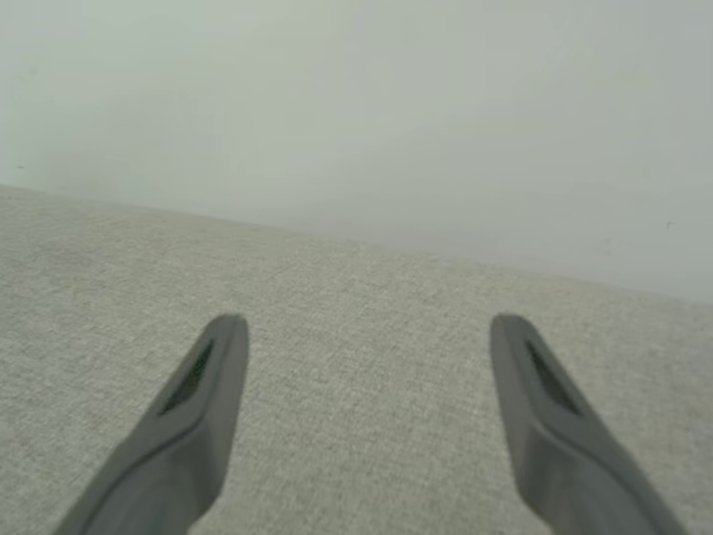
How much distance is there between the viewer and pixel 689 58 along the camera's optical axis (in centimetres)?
39.5

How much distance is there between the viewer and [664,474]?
0.161 meters

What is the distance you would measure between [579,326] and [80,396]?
0.602ft

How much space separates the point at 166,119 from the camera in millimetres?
603

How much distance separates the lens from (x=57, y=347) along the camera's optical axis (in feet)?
0.733

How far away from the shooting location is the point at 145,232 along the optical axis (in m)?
0.344

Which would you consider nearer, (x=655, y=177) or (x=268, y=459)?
(x=268, y=459)

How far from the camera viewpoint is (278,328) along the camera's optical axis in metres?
0.234

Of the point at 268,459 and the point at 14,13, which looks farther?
the point at 14,13

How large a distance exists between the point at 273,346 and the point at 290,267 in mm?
76

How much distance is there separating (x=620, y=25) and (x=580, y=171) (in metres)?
0.100

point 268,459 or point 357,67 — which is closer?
point 268,459

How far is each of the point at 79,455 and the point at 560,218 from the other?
0.393 meters

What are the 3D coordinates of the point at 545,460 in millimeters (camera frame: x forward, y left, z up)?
(80, -25, -26)

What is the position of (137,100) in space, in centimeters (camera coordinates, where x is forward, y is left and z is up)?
(61.0, 21.6, 16.3)

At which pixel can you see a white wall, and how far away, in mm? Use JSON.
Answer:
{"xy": [442, 40], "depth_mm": 459}

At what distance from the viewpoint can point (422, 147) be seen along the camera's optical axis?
0.498 m

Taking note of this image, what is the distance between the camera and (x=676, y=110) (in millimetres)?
410
